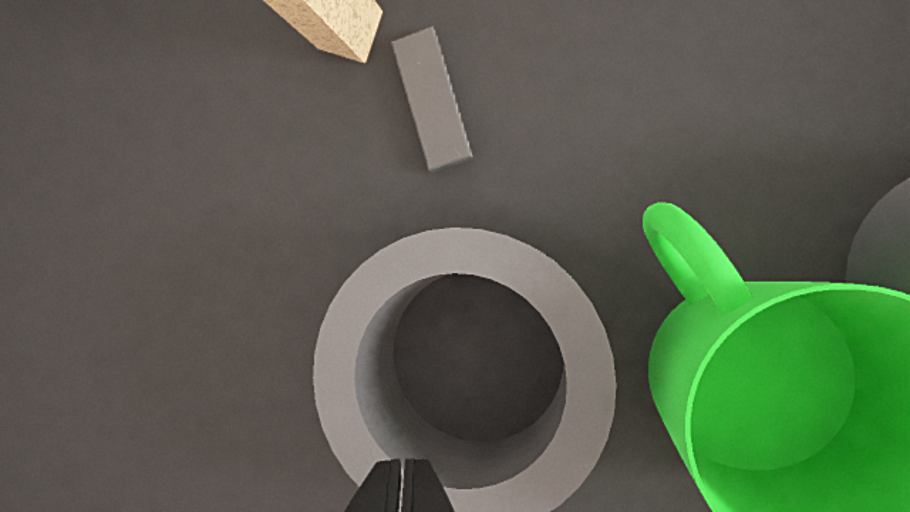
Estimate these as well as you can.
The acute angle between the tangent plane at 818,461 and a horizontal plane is 86°.
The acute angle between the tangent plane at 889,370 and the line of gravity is 3°.
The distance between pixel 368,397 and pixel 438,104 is 125mm.
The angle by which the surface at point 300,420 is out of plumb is 90°.
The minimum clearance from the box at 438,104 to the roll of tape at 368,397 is 30mm.
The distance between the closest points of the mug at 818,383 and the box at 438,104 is 77mm.
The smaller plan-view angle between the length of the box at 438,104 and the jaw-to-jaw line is 75°.
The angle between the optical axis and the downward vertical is 10°.
